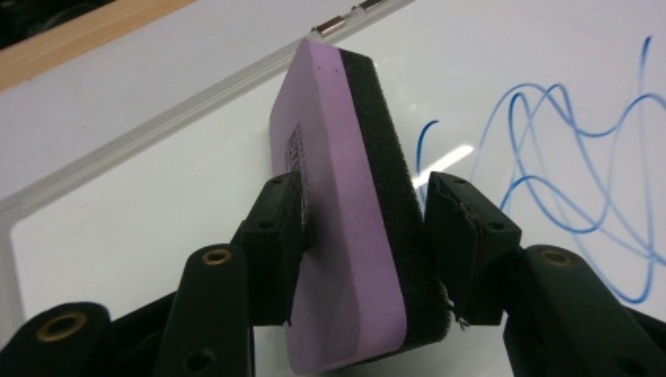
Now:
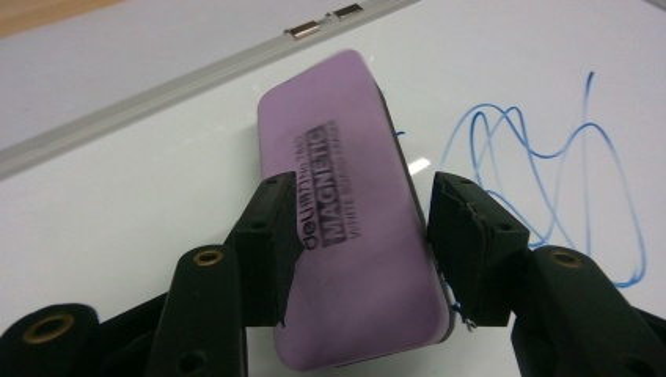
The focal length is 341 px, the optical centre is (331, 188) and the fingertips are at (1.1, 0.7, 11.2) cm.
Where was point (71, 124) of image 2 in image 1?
[121, 138]
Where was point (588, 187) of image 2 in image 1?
[648, 165]
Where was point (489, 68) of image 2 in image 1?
[527, 45]
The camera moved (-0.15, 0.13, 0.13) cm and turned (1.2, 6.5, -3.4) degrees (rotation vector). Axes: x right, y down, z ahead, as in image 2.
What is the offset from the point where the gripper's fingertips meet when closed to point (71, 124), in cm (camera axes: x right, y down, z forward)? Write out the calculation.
In image 1: (121, 138)
Lens distortion: small
Without the rotation = (121, 138) rotated by (-1.2, -6.5, 3.4) degrees = (68, 127)
Parallax in x = 68 − 71 = -3 px, too small to triangulate
Estimated depth ≈ 17.2 cm
Right of the camera ≈ -13.3 cm
Down from the camera ≈ -3.2 cm
From the fingertips = (right, down, depth) − fingertips = (-13.3, -3.2, 17.2) − (1.1, 0.7, 11.2) = (-14.4, -3.9, 6.0) cm
Is that point where the fingertips would close? no
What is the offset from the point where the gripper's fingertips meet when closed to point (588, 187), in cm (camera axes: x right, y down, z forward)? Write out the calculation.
In image 1: (648, 165)
Lens distortion: small
Without the rotation = (648, 165) rotated by (-1.2, -6.5, 3.4) degrees = (583, 190)
Parallax in x = 583 − 588 = -5 px, too small to triangulate
Estimated depth ≈ 16.1 cm
Right of the camera ≈ 12.3 cm
Down from the camera ≈ 0.0 cm
From the fingertips = (right, down, depth) − fingertips = (12.3, 0.0, 16.1) − (1.1, 0.7, 11.2) = (11.2, -0.7, 4.9) cm
Is that point where the fingertips would close? no
